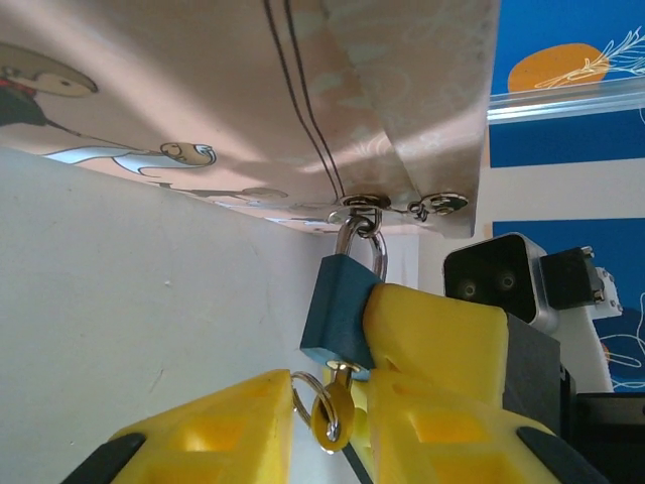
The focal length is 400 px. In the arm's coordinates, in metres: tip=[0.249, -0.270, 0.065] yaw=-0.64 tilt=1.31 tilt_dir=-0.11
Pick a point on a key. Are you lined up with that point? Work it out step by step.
Key: pixel (333, 429)
Going straight down, the gripper lands at: (146, 372)
Gap right in the image ~ 0.003 m
Gap up in the image ~ -0.010 m
Image right, in the arm's axes = (cos(yaw), sin(yaw)) = (cos(-0.64), sin(-0.64)) = (0.802, -0.597)
Image up, in the arm's axes = (-sin(yaw), cos(yaw)) = (0.597, 0.802)
Move = gap right * image right + gap up * image up = 0.003 * (0.802, -0.597) + (-0.010) * (0.597, 0.802) = (-0.004, -0.010) m
Goal = tip + move = (0.249, -0.270) + (-0.004, -0.010) = (0.245, -0.280) m
Length of the move = sqrt((-0.004)**2 + (-0.010)**2) = 0.011 m
Lined up (within 0.02 m)? 0.011 < 0.02, so yes
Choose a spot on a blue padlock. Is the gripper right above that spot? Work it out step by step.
Blue padlock: pixel (338, 303)
Going straight down, the gripper lands at: (146, 372)
Gap right in the image ~ 0.000 m
Gap up in the image ~ 0.020 m
Image right, in the arm's axes = (cos(yaw), sin(yaw)) = (cos(-0.64), sin(-0.64)) = (0.802, -0.597)
Image up, in the arm's axes = (-sin(yaw), cos(yaw)) = (0.597, 0.802)
Move = gap right * image right + gap up * image up = 0.000 * (0.802, -0.597) + 0.020 * (0.597, 0.802) = (0.012, 0.016) m
Goal = tip + move = (0.249, -0.270) + (0.012, 0.016) = (0.261, -0.254) m
Length of the move = sqrt(0.012**2 + 0.016**2) = 0.02000 m
Lined up (within 0.02 m)? 0.02000 >= 0.02, so no
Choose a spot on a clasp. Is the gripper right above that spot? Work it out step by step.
Clasp: pixel (363, 207)
Going straight down, the gripper lands at: (146, 372)
Gap right in the image ~ 0.022 m
Gap up in the image ~ 0.046 m
Image right, in the arm's axes = (cos(yaw), sin(yaw)) = (cos(-0.64), sin(-0.64)) = (0.802, -0.597)
Image up, in the arm's axes = (-sin(yaw), cos(yaw)) = (0.597, 0.802)
Move = gap right * image right + gap up * image up = 0.022 * (0.802, -0.597) + 0.046 * (0.597, 0.802) = (0.045, 0.024) m
Goal = tip + move = (0.249, -0.270) + (0.045, 0.024) = (0.294, -0.246) m
Length of the move = sqrt(0.045**2 + 0.024**2) = 0.051 m
Lined up (within 0.02 m)? 0.051 >= 0.02, so no
